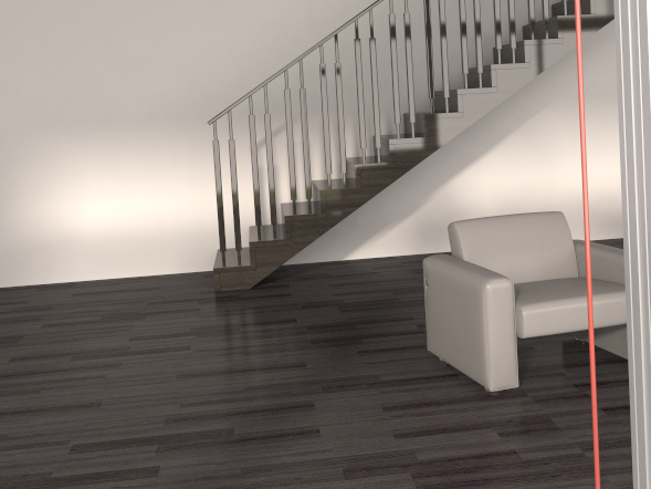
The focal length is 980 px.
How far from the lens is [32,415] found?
15.5ft

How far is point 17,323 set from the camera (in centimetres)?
685

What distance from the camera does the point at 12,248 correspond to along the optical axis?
8314 millimetres

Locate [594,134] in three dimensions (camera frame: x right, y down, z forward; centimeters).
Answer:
(240, -98, 855)

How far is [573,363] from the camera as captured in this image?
4.86 m

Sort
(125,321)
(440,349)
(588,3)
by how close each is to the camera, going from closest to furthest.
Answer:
(440,349)
(125,321)
(588,3)

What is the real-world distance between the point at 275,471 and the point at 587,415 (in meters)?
1.32

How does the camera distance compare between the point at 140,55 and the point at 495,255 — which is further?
the point at 140,55

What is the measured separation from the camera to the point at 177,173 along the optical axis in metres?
8.33

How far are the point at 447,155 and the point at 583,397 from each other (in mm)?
4407

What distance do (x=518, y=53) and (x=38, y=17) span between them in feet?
12.8

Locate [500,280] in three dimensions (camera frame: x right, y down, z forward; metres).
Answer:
(0.78, 0.16, 4.36)

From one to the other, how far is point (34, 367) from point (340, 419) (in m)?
2.12

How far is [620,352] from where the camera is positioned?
15.7 ft

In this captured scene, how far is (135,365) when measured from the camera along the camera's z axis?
18.0 feet

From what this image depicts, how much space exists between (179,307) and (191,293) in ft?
1.54

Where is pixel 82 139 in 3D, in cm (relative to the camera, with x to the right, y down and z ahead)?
(-199, -87, 823)

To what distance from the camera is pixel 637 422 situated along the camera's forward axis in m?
1.90

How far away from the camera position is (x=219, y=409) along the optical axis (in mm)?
4580

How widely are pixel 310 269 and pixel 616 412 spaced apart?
4.34m

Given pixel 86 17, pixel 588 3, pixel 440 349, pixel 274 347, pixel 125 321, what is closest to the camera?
pixel 440 349

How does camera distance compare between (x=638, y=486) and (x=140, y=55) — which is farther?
(x=140, y=55)
